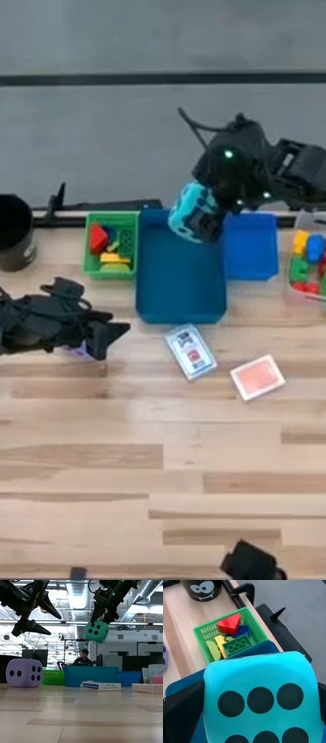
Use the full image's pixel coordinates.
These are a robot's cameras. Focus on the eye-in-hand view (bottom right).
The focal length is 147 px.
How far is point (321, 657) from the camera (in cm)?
133.1
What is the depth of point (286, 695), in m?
0.092
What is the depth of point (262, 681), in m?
0.092
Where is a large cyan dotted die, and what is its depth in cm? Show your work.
Pixel: (259, 698)
Endpoints: (204, 697), (319, 697)
Size in the image = 319 - 204 = 115 px
Real size ~ 7.4 cm
Depth = focal length * real size / size in the image = 147 * 7.4 / 115 = 9.5 cm
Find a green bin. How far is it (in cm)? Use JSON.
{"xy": [232, 634], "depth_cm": 37.8}
